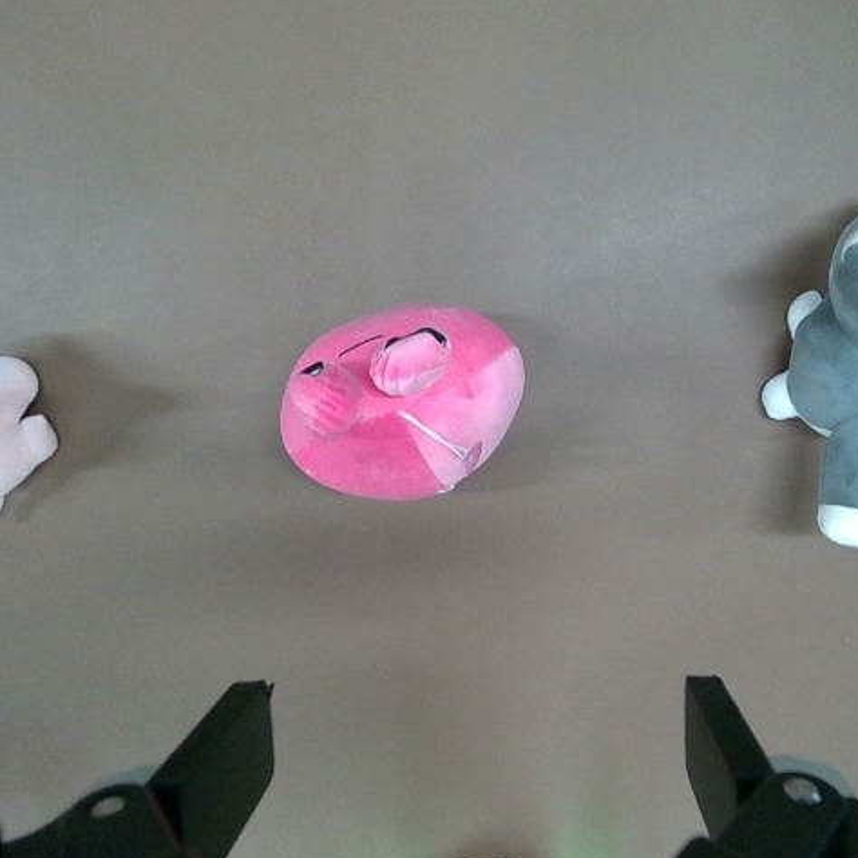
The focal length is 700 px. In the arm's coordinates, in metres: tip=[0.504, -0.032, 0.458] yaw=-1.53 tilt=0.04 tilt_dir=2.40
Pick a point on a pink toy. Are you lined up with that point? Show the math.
Pink toy: pixel (402, 397)
Going straight down, the gripper lands at: (523, 427)
Offset right in the image ≈ -0.076 m
Offset up in the image ≈ 0.042 m
Image right, in the arm's axes = (cos(yaw), sin(yaw)) = (cos(-1.53), sin(-1.53)) = (0.041, -0.999)
Image up, in the arm's axes = (-sin(yaw), cos(yaw)) = (0.999, 0.041)
Move = offset right × image right + offset up × image up = -0.076 × (0.041, -0.999) + 0.042 × (0.999, 0.041) = (0.039, 0.078) m
New position = tip + move = (0.504, -0.032) + (0.039, 0.078) = (0.543, 0.046) m
Length of the move = √(0.039² + 0.078²) = 0.087 m
Lined up (within 0.02 m)? 0.087 ≥ 0.02, so no
